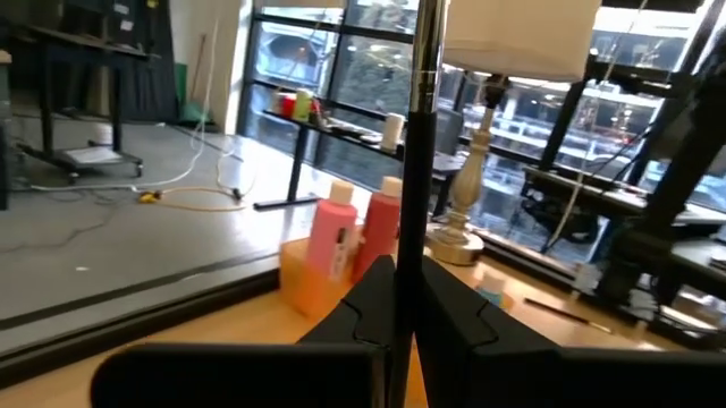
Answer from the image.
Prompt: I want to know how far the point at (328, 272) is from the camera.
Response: 0.424 m

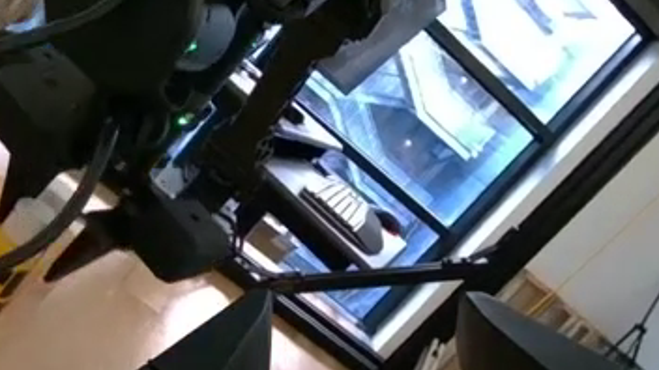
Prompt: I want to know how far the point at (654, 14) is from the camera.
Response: 3.603 m

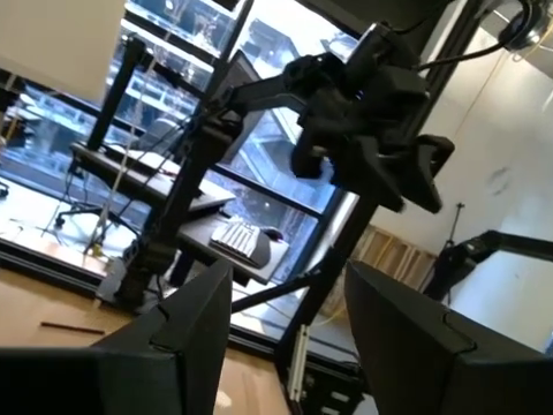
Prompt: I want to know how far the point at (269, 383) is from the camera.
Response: 0.759 m

